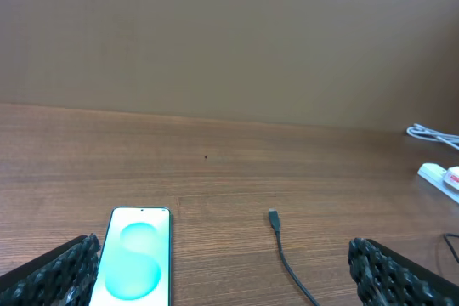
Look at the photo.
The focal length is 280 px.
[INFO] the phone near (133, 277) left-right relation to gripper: left
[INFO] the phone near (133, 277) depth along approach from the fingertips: 0.110 meters
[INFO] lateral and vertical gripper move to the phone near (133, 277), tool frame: left by 0.091 meters, down by 0.148 meters
